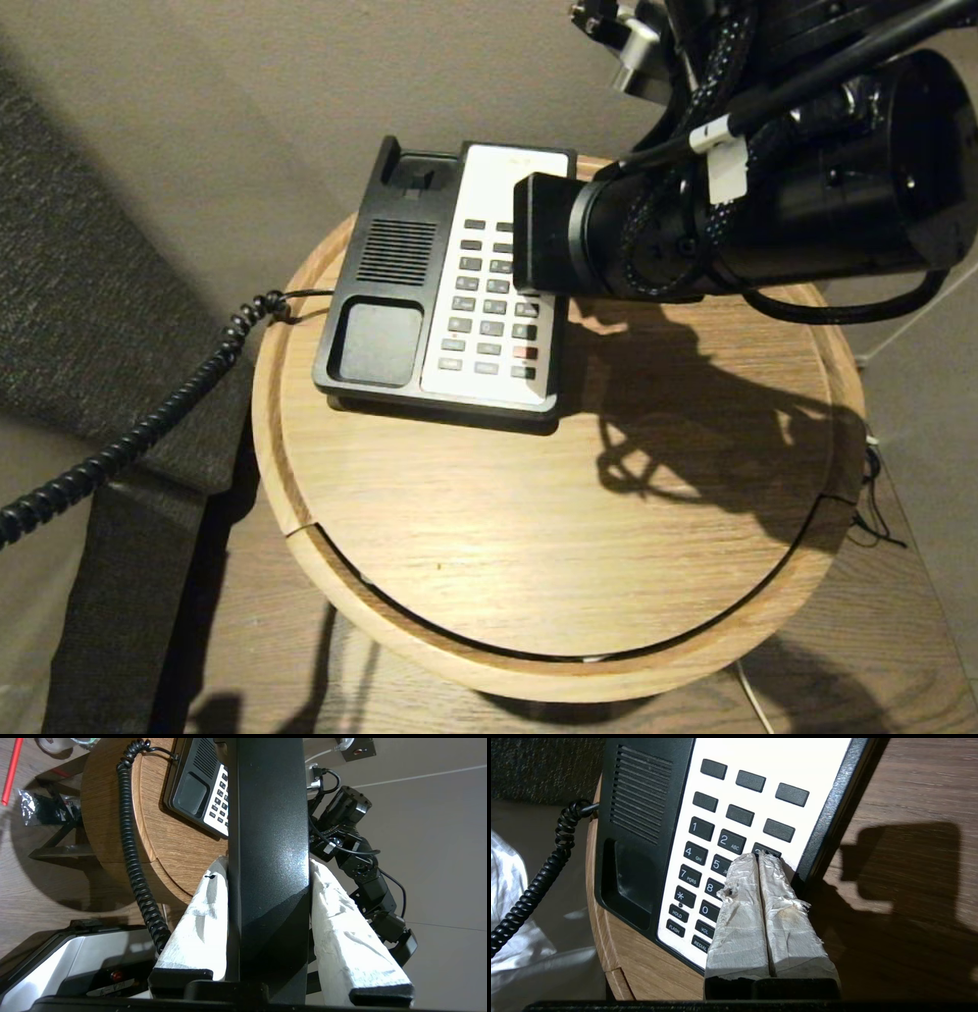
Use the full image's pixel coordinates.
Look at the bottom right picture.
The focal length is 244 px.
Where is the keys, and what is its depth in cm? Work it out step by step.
Location: (704, 852)
Edge pixels: (684, 848), (706, 858)
Apparent span = sqrt((706 - 684)^2 + (858 - 848)^2) = 24 px
Real span ≈ 1.4 cm
Depth = focal length * real span / apparent span = 244 * 1.4 / 24 = 14.2 cm
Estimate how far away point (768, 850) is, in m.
0.118
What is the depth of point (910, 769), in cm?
11.0
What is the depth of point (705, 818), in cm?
13.0
